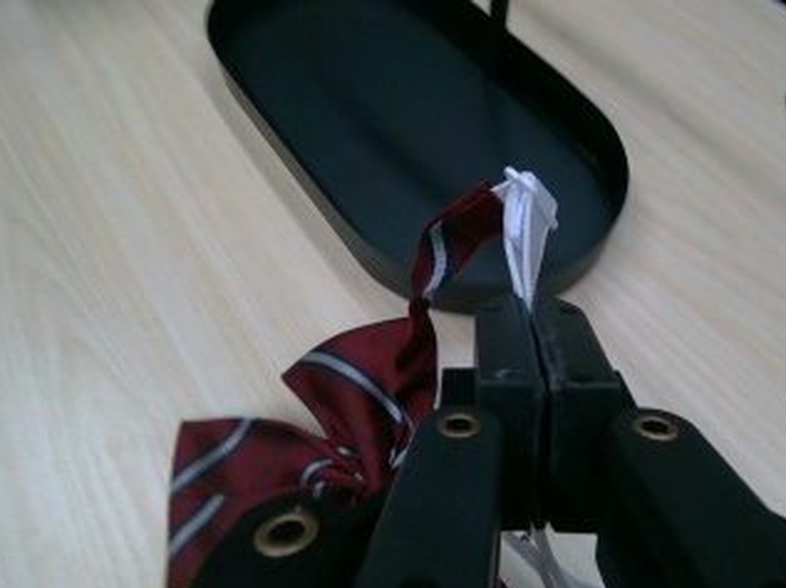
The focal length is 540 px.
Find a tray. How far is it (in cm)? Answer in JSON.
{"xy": [380, 112], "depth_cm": 32.5}
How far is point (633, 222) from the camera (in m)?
0.299
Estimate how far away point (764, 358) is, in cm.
26.1
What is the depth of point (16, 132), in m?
0.301
